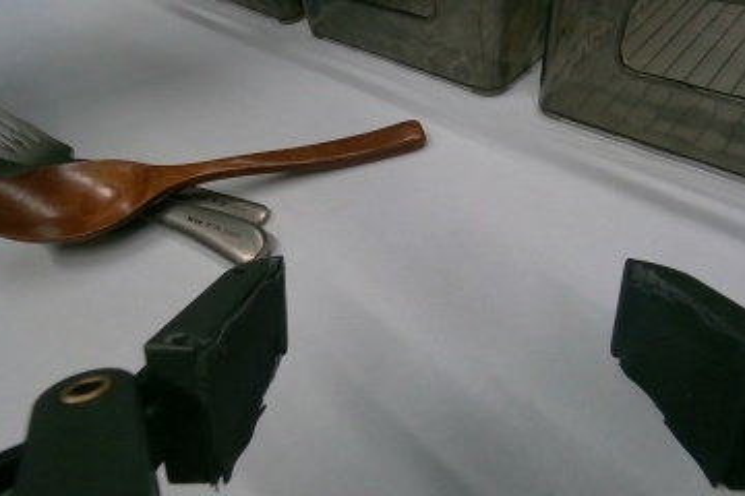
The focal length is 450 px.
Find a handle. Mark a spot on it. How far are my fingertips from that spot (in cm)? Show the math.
Where the fingertips would meet: pixel (440, 282), depth ≈ 11.2 cm
Handle: pixel (220, 232), depth ≈ 17.9 cm
Forward = object depth - fingertip depth = 17.9 - 11.2 = 6.7 cm
Right of the fingertips ≈ -8.2 cm
Down from the fingertips ≈ -1.5 cm
Straight-line distance = √(forward² + right² + down²) = √(6.7² + (-8.2)² + (-1.5)²) = 10.7 cm
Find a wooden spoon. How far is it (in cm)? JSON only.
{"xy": [58, 203], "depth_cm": 18.0}
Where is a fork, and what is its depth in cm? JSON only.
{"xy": [19, 141], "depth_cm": 24.4}
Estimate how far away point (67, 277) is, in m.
0.180
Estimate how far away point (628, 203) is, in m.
0.169
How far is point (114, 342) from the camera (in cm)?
15.7
